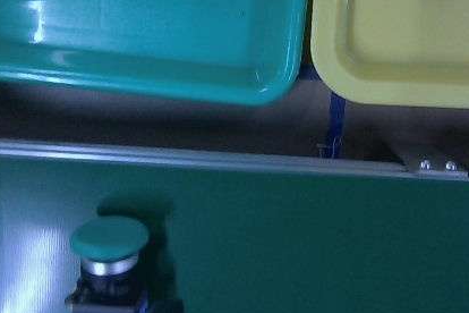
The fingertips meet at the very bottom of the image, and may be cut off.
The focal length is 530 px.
Projected onto the approach axis, the distance from the fingertips to the green button at pixel x=108, y=237 comes to one hundred thirteen millimetres.
Taken left-right from the claw, the green button at pixel x=108, y=237 is located one hundred fourteen millimetres to the left.
